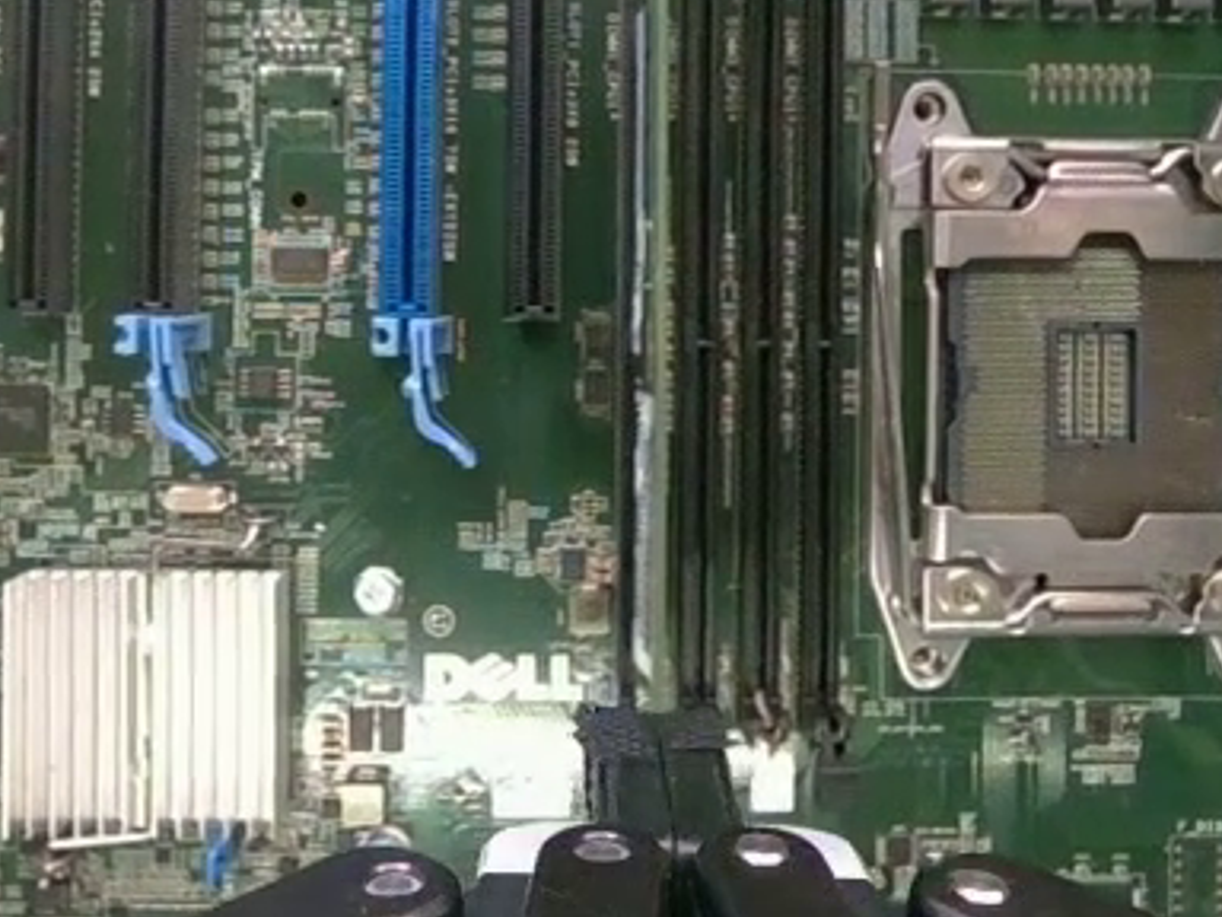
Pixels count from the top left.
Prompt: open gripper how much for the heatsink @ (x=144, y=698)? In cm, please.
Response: Roughly 4.6 centimetres

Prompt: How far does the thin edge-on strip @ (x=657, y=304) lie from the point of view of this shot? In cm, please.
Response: Roughly 21.3 centimetres

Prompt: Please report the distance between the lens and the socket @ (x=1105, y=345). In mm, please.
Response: Roughly 215 millimetres

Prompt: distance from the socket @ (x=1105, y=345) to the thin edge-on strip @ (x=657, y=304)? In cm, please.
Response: Roughly 7.8 centimetres

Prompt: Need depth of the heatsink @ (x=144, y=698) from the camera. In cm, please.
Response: Roughly 20.2 centimetres

